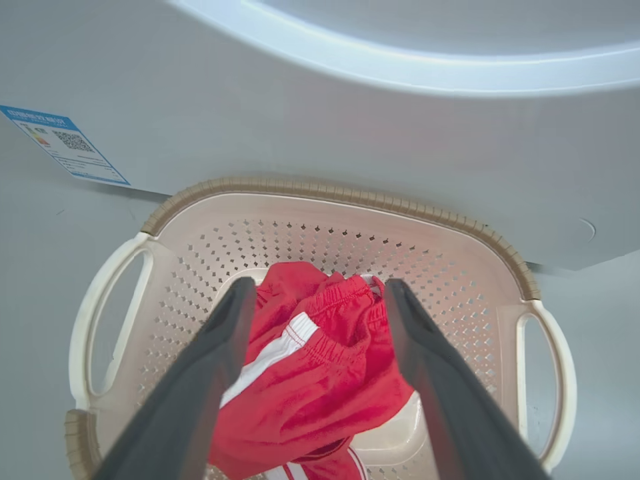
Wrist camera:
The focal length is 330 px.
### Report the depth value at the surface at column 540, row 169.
20.8 cm.

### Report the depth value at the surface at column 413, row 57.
15.5 cm.

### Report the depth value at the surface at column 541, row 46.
13.6 cm.

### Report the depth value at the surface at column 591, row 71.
13.6 cm.

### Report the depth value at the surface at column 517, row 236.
30.6 cm.

